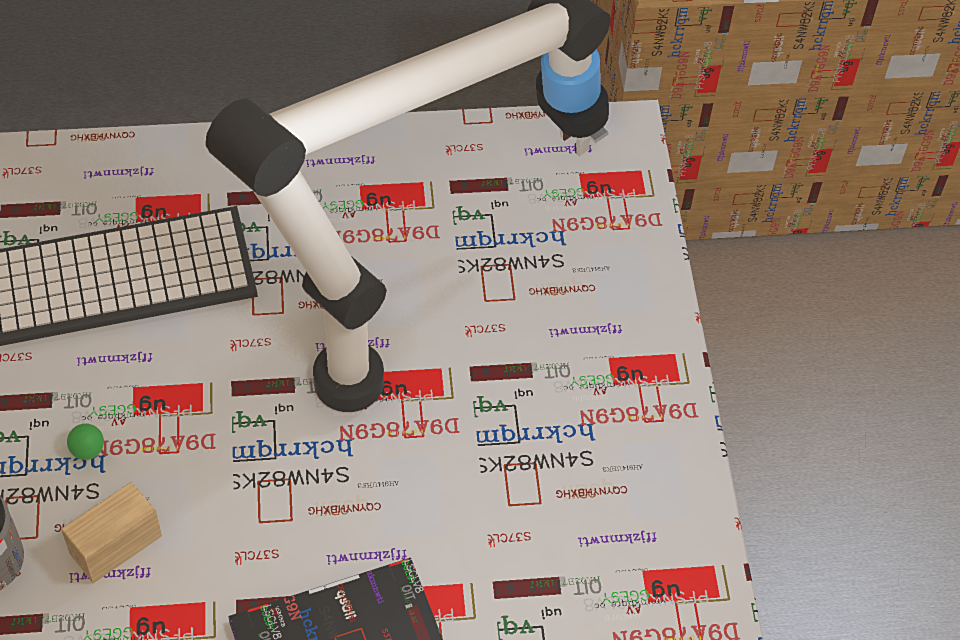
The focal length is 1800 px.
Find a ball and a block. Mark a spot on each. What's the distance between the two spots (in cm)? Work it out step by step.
Ball: at (85, 441), depth ≈ 195.1 cm
Block: at (112, 532), depth ≈ 186.4 cm
Difference across the image ≈ 10.0 cm
Depth difference = 195.1 − 186.4 = 8.7 cm
Distance = √(difference across the image² + depth difference²) = √(10.0² + 8.7²) = 13.3 cm
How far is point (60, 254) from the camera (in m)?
2.116
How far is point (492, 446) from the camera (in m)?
2.007
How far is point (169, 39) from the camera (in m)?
3.592
